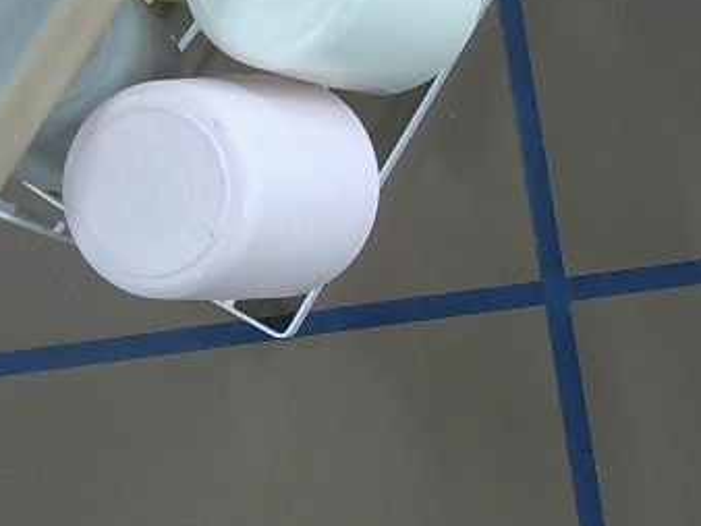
By my estimate, the point at (339, 288) is 0.40 m from the camera.
The point at (164, 419) sits 0.40 m from the camera.
In this image, the depth of the point at (119, 108) is roughly 0.25 m.
